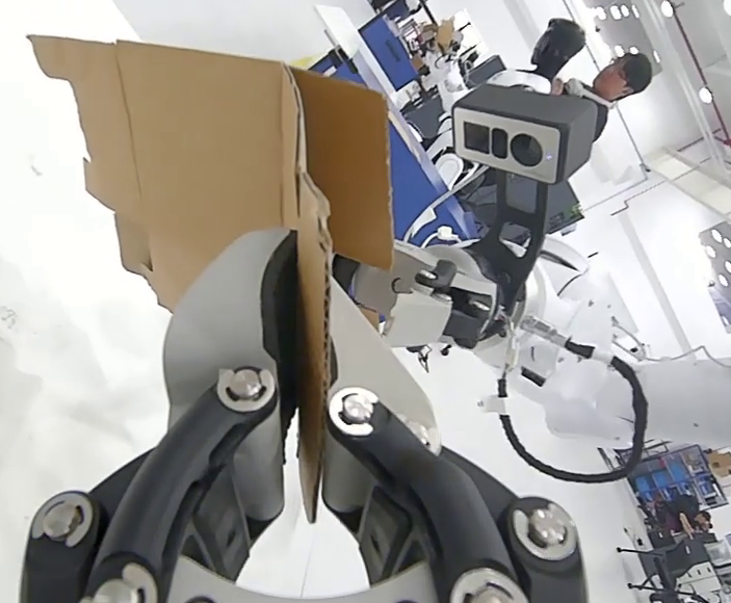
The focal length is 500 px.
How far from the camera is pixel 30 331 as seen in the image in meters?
0.293

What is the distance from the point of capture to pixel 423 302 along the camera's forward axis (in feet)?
0.894

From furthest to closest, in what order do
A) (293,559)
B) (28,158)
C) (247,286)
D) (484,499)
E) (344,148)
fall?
1. (293,559)
2. (28,158)
3. (344,148)
4. (247,286)
5. (484,499)

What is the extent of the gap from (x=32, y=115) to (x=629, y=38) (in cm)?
829.0

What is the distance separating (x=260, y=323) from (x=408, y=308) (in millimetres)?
174

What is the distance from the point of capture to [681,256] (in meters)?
6.955

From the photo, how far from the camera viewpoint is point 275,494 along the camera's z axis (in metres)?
0.098

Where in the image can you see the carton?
(212,142)

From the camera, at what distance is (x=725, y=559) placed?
236.20 inches

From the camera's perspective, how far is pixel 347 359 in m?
0.101

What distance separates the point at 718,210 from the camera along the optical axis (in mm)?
6853

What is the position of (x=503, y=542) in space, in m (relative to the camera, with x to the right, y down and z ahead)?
(0.020, 0.035, 0.076)

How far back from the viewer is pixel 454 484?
77 mm

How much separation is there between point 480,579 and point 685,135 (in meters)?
8.676

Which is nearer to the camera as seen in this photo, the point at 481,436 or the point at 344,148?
the point at 344,148

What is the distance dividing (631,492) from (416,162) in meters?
7.164

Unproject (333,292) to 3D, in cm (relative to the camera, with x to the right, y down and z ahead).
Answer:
(-0.8, -0.2, 11.6)

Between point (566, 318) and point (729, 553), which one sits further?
point (729, 553)
